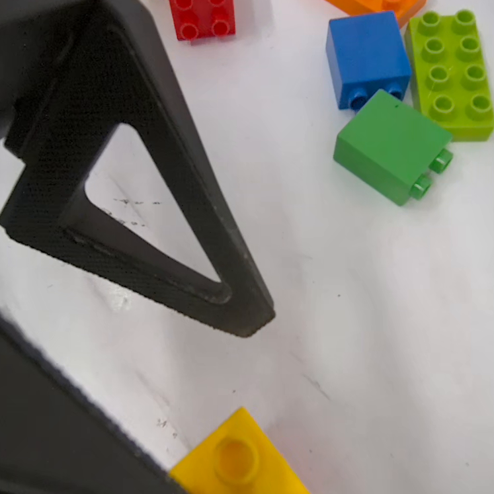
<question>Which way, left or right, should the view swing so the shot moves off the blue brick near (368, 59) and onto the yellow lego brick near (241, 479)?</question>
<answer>left</answer>
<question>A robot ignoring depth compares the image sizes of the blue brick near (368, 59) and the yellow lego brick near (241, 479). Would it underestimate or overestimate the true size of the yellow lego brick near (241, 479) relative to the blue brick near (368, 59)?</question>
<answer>overestimate</answer>
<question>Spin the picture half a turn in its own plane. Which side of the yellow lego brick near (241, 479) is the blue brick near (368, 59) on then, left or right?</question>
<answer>left</answer>
